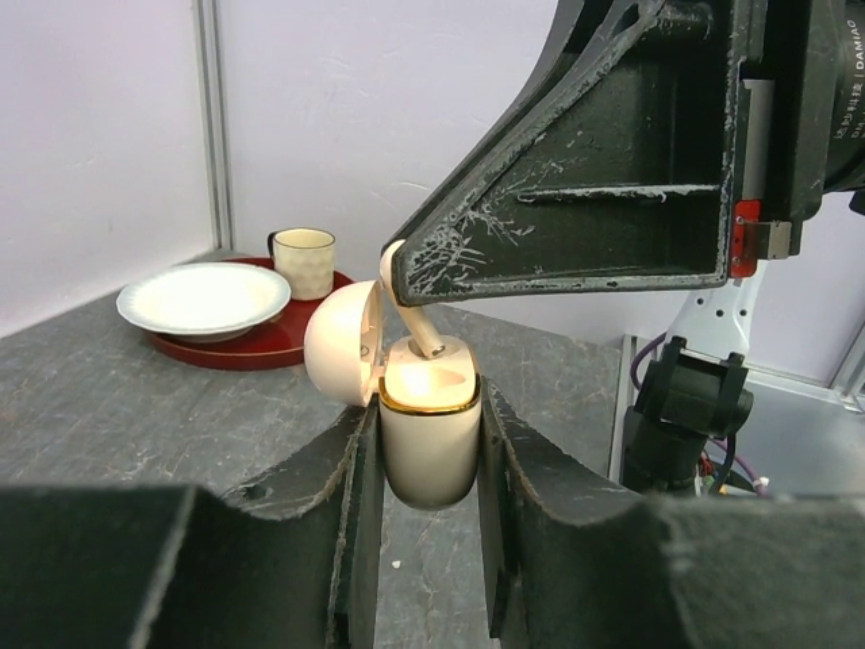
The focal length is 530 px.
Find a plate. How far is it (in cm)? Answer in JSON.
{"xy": [203, 303], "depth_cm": 71.0}
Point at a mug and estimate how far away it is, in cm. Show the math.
Position in the image: (302, 250)
Edge pixels: (275, 265), (334, 265)
Apparent size = 334 - 275 = 59 px
Real size ≈ 8.4 cm
Distance from the camera = focal length · real size / apparent size = 530 · 8.4 / 59 = 75.5 cm
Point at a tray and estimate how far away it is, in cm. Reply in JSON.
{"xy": [272, 345], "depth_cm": 66.5}
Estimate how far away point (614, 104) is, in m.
0.128
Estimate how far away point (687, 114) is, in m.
0.129
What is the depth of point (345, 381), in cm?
10.8
